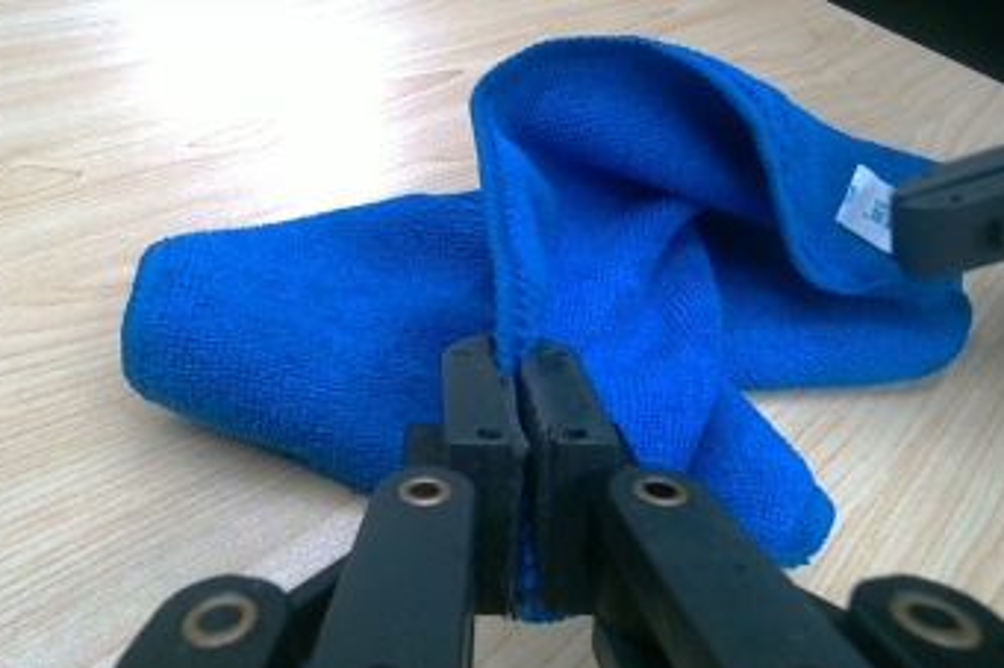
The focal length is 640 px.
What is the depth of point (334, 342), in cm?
15.5
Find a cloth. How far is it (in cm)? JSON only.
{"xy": [331, 336], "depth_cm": 15.7}
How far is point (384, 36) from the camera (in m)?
0.309
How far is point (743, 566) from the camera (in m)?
0.059
